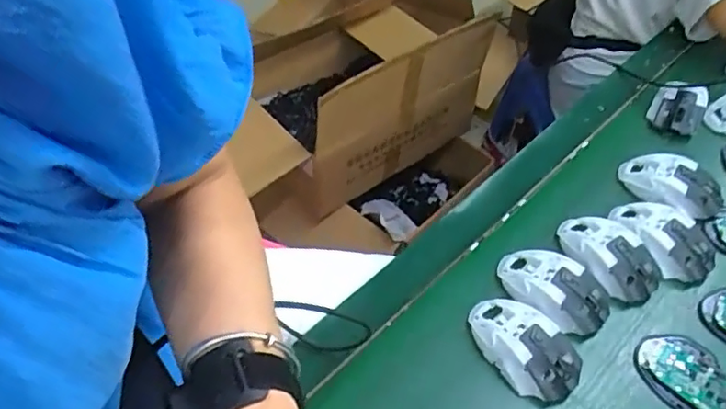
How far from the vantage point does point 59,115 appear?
0.620 ft

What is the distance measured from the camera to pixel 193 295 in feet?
1.108

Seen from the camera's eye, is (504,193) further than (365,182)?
No

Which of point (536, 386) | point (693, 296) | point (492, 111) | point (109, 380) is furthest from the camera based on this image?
point (492, 111)

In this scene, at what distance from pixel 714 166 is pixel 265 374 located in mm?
655

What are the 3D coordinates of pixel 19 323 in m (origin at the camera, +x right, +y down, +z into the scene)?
(-0.125, 0.043, 0.217)

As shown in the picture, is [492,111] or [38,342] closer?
[38,342]

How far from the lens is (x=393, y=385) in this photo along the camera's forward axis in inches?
23.08

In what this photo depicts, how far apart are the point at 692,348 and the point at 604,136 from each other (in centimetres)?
30.5

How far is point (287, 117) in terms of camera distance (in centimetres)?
143.7

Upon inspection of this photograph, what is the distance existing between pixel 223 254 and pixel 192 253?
0.057ft

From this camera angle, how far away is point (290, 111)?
144.2cm

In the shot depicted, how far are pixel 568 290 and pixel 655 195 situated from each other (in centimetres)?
19.6

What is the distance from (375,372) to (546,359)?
0.168 m

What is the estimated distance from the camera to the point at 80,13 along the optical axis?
0.167 metres

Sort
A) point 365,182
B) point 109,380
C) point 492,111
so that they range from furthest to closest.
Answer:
point 492,111 > point 365,182 > point 109,380

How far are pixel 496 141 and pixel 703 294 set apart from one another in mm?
995

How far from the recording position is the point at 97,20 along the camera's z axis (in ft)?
0.567

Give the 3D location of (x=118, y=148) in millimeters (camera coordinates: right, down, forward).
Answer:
(-88, -20, 211)

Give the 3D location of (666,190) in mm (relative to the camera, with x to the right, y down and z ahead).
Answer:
(355, -16, 679)

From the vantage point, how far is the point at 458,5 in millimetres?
1751

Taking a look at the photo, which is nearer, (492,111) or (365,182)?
(365,182)

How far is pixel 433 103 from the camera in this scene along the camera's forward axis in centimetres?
138.5
